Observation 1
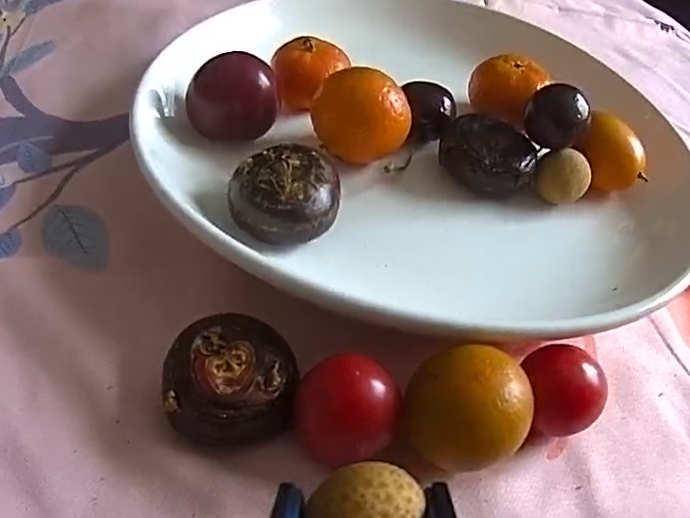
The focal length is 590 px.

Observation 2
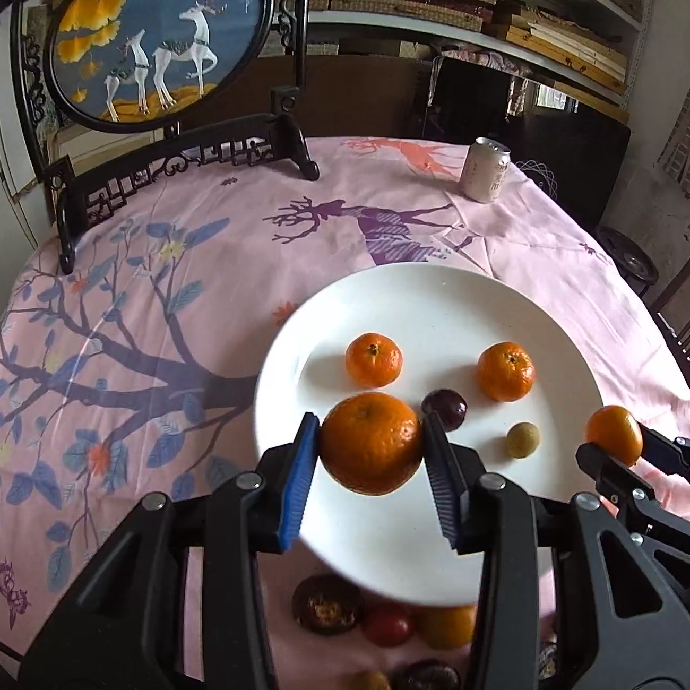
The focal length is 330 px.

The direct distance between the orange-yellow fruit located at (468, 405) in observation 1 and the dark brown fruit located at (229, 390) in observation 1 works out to 6.4 cm.
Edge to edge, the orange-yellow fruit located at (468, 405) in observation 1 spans 3.6 cm.
